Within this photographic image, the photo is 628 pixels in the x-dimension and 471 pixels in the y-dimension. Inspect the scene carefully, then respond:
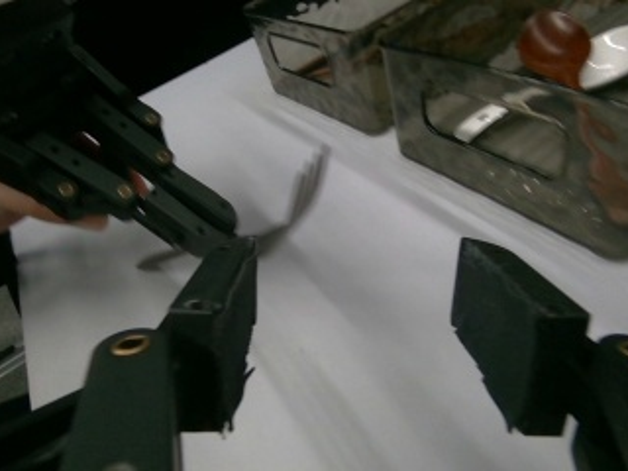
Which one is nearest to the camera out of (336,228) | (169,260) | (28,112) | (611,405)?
(611,405)

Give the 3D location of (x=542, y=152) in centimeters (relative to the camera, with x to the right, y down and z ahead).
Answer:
(13.3, -4.9, 24.7)

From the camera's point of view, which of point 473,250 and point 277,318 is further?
point 277,318

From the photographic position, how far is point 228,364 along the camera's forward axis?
0.077 meters

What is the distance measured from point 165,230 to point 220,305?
13.4 cm

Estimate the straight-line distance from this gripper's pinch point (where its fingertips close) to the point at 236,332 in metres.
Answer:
0.039

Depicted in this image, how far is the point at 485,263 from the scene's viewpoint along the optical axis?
3.48 inches

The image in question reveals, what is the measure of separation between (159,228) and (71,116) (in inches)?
2.72

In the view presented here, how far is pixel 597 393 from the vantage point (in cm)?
6.2

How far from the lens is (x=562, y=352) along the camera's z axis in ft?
0.230

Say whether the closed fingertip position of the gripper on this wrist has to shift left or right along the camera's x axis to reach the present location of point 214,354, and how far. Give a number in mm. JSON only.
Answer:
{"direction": "left", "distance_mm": 25}

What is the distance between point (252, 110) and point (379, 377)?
287 mm

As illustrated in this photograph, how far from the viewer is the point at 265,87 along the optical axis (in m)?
0.421

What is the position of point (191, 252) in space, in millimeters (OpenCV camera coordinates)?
(-57, 8, 199)

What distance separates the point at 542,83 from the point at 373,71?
12.9 centimetres

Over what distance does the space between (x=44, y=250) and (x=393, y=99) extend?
0.286 metres

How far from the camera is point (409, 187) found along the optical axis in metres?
0.261

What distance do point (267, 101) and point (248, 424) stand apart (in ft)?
0.979

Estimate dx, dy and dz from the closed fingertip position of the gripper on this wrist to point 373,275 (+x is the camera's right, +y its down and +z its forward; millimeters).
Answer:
(22, 12, 110)

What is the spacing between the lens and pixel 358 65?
0.272 metres

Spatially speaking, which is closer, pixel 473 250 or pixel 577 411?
pixel 577 411

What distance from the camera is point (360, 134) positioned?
31.6 cm

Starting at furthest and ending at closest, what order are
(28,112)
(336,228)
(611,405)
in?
1. (336,228)
2. (28,112)
3. (611,405)

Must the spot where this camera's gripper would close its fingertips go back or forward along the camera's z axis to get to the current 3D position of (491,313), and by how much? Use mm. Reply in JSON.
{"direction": "back", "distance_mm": 26}

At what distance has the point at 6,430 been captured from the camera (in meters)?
0.061

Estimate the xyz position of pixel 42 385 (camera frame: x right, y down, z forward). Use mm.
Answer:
(-152, 84, 236)
